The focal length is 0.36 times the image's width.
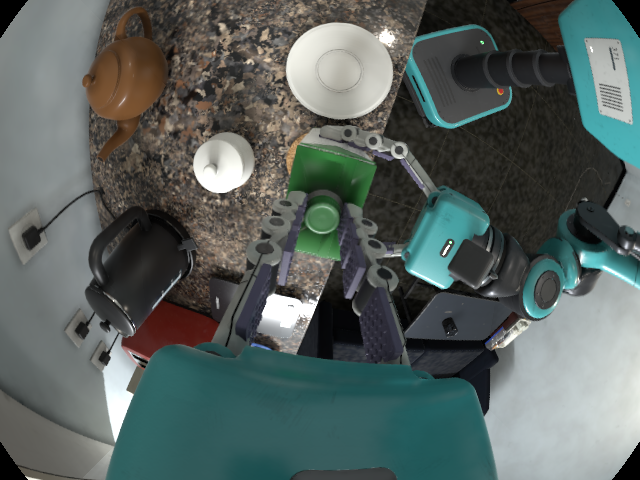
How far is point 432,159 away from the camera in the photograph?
1.182 meters

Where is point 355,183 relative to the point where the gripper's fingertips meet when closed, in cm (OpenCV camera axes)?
(2.4, -3.0, 1.1)

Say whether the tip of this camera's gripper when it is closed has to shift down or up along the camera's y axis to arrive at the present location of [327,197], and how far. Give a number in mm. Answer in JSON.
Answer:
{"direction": "up", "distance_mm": 19}

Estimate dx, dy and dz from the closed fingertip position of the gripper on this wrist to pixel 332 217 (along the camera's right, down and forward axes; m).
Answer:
(0.007, -0.005, 0.009)

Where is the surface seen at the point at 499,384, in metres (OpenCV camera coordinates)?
(2.097, 1.688, 1.685)

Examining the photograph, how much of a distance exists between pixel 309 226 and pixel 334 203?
0.024m

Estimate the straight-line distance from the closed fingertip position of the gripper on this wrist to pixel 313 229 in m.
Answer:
0.016

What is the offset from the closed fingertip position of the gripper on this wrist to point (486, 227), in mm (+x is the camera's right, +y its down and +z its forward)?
(137, 0, 5)

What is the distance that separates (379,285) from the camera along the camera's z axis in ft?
0.306

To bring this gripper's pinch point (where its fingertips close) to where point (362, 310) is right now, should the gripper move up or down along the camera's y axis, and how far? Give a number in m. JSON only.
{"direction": "down", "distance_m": 0.044}

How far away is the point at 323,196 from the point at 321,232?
1.02 inches

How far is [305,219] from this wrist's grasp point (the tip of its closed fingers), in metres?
0.016

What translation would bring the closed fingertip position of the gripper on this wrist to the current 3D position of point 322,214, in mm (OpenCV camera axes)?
(0, -7, 8)

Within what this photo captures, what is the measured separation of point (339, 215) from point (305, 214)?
2.4cm

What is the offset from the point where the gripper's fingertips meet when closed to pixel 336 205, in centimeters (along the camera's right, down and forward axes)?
(1.0, -1.3, 0.7)

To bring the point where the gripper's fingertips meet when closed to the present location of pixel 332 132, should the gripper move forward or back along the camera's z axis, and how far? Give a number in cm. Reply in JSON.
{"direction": "forward", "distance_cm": 4.5}

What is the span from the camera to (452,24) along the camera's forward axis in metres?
0.710

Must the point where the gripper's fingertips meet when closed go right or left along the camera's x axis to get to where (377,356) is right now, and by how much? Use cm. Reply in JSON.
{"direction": "right", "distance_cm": 2.0}

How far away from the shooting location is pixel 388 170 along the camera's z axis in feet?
4.054

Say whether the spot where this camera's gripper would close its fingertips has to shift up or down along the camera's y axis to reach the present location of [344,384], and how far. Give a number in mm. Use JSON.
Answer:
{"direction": "down", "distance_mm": 41}
